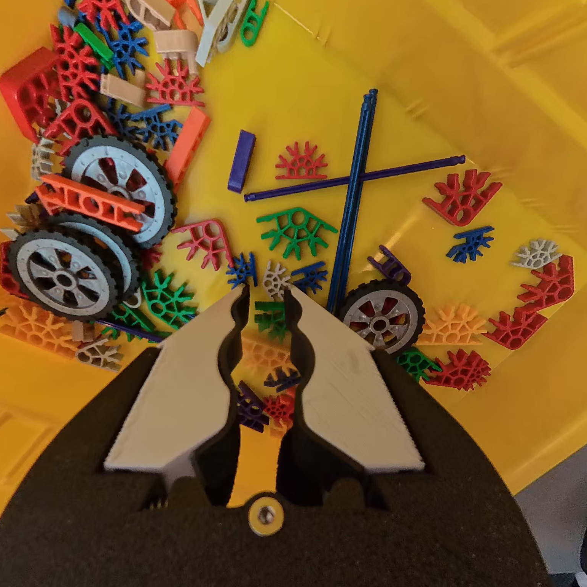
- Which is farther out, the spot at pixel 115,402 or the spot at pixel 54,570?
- the spot at pixel 115,402
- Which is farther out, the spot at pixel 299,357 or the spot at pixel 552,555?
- the spot at pixel 552,555
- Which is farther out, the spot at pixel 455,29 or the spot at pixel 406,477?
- the spot at pixel 455,29
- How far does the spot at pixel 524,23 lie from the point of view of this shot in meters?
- 0.081 m
